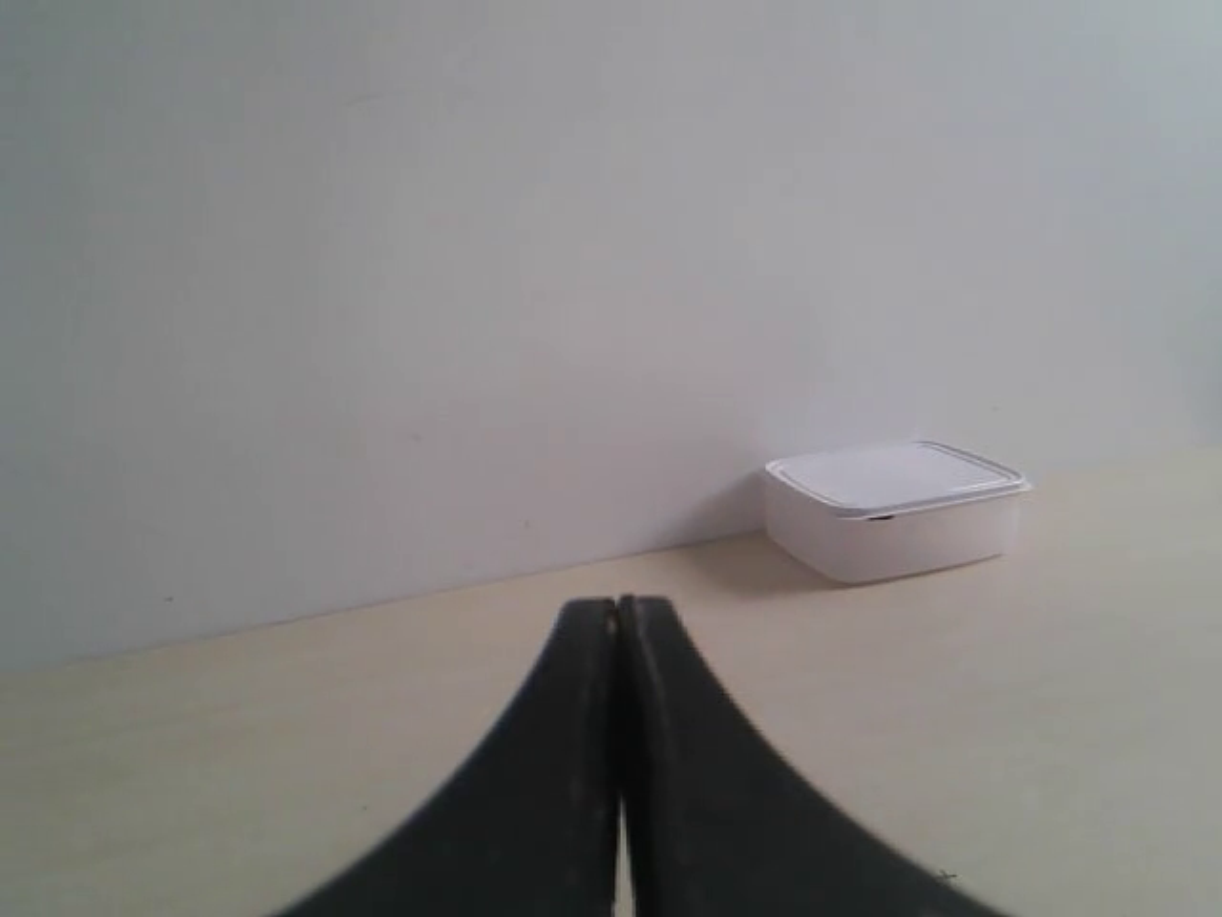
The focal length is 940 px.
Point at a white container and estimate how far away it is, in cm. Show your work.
Location: (871, 514)
Edge pixels: (766, 526), (1020, 496)
Size in the image = √((1020 − 766)² + (526 − 496)²) = 256 px
True size ≈ 19.6 cm
Distance from the camera = focal length × true size / size in the image = 940 × 19.6 / 256 = 72.0 cm
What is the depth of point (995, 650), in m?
0.606
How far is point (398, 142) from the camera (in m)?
0.620
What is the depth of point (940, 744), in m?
0.513
